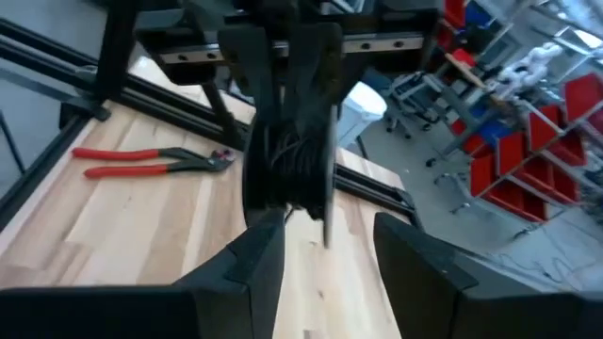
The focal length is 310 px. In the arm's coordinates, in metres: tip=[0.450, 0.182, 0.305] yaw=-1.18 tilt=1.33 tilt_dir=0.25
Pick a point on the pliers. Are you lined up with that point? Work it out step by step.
Pliers: pixel (193, 161)
Spot straight below the gripper: below the picture
Gap right in the picture ≈ -0.069 m
Gap up in the picture ≈ 0.341 m
Picture right, in the arm's axes = (cos(yaw), sin(yaw)) = (cos(-1.18), sin(-1.18)) = (0.381, -0.925)
Picture up, in the arm's axes = (-sin(yaw), cos(yaw)) = (0.925, 0.381)
Move = gap right * picture right + gap up * picture up = -0.069 * (0.381, -0.925) + 0.341 * (0.925, 0.381) = (0.289, 0.194) m
New position = tip + move = (0.450, 0.182) + (0.289, 0.194) = (0.739, 0.376) m
Length of the move = sqrt(0.289^2 + 0.194^2) = 0.348 m
Lined up (within 0.02 m)? 0.348 >= 0.02, so no
